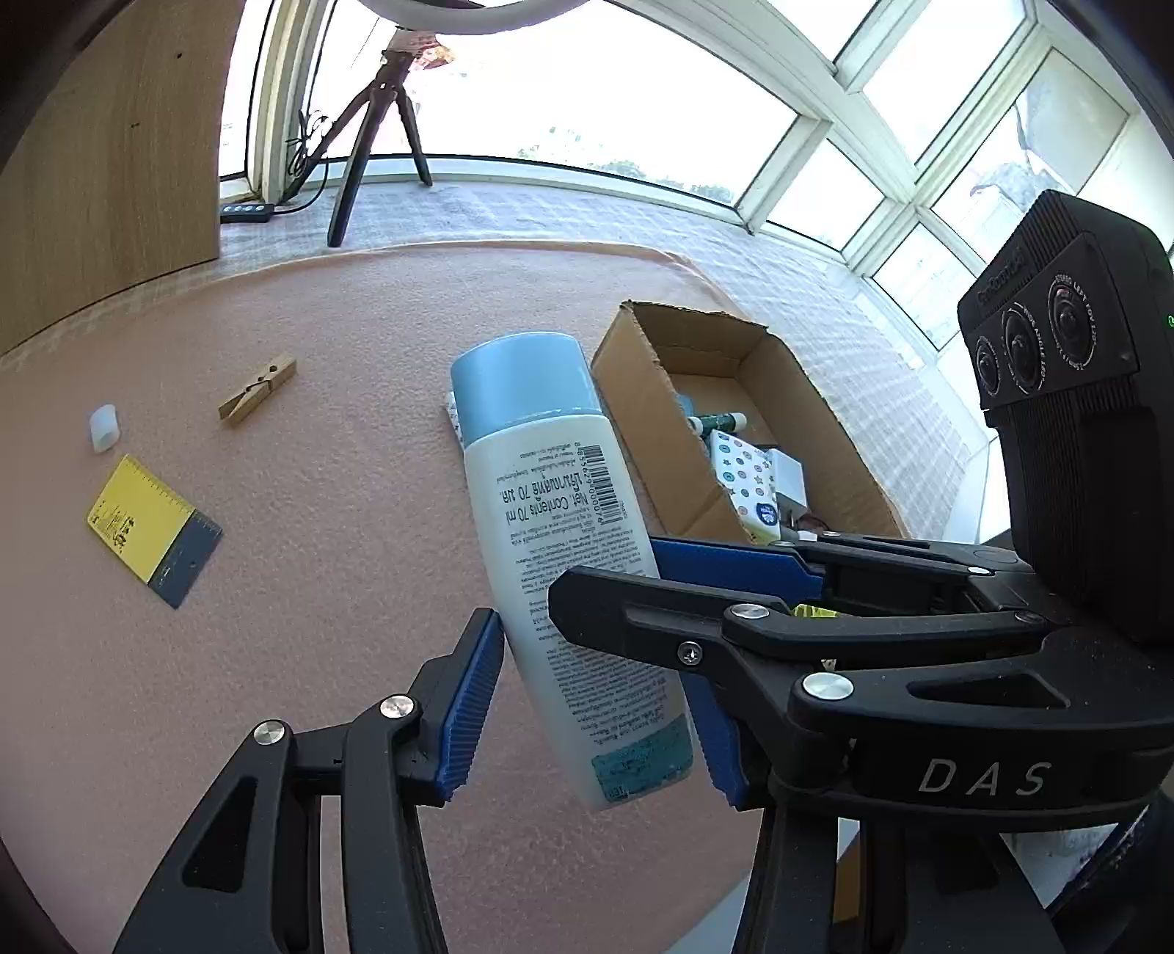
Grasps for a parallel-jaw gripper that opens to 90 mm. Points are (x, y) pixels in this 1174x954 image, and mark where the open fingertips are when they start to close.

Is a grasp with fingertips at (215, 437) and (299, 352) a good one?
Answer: Yes

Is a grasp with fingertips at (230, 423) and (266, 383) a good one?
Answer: No

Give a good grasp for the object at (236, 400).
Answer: [[244, 381], [277, 404]]

